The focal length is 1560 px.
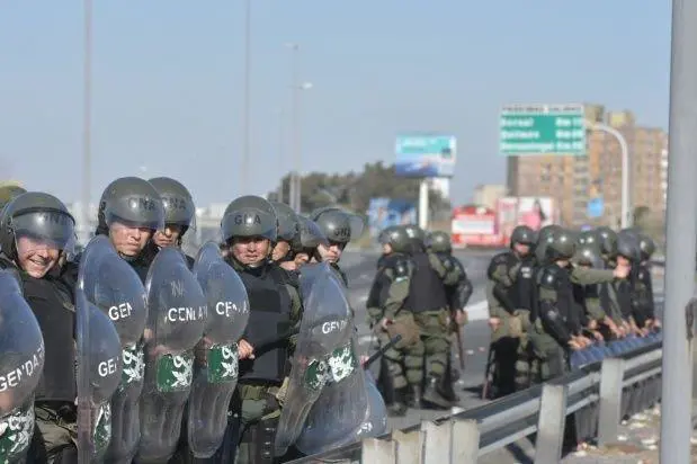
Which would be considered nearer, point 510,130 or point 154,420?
point 154,420

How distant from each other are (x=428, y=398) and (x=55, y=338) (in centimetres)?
970

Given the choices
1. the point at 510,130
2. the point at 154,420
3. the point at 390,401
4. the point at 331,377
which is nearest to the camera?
the point at 154,420

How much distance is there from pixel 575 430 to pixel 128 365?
21.8 feet

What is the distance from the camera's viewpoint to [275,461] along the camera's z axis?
7746 mm

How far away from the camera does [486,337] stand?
26.2 meters

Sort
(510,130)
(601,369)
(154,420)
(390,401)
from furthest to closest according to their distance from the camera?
(510,130) > (390,401) > (601,369) > (154,420)

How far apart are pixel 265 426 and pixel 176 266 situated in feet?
4.84

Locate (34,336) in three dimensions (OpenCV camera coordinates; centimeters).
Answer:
(-106, 35, 527)

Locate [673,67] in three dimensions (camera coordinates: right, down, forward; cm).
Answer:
(127, -64, 606)

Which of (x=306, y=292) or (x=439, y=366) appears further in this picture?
(x=439, y=366)

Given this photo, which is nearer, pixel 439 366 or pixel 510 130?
pixel 439 366

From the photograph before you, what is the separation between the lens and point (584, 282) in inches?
577

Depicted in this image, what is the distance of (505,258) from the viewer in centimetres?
1583

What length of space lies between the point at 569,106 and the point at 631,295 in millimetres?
35377

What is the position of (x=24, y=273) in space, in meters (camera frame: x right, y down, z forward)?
(-1.26, 0.16, 6.06)

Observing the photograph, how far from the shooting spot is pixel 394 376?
15133 mm

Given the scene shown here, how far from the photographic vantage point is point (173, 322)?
6.29 meters

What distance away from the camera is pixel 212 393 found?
6793 millimetres

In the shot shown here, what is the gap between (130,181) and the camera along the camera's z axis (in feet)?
22.2

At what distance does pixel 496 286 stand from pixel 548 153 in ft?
123

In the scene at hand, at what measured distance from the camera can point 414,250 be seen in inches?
603

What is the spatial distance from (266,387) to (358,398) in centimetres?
54
